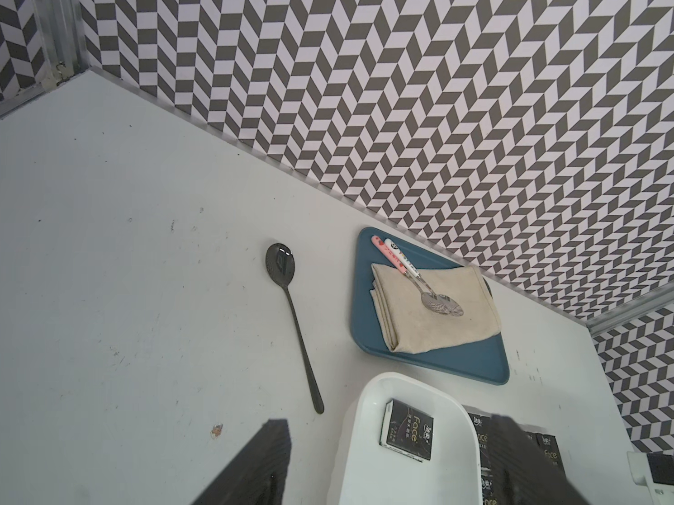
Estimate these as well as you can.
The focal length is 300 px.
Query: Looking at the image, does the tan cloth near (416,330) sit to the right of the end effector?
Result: yes
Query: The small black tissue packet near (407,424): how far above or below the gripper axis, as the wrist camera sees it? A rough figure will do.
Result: down by 10 inches
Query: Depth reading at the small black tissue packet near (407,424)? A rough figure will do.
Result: roughly 15 inches
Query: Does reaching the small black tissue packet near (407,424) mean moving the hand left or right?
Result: right
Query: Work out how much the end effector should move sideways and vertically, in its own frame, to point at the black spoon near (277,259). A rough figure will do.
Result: left by 5 inches and down by 5 inches
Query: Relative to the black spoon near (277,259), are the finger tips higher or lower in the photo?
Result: lower
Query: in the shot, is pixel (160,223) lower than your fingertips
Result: no
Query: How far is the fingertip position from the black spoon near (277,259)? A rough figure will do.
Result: roughly 14 inches
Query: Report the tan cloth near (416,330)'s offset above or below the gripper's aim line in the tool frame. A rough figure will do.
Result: down by 9 inches
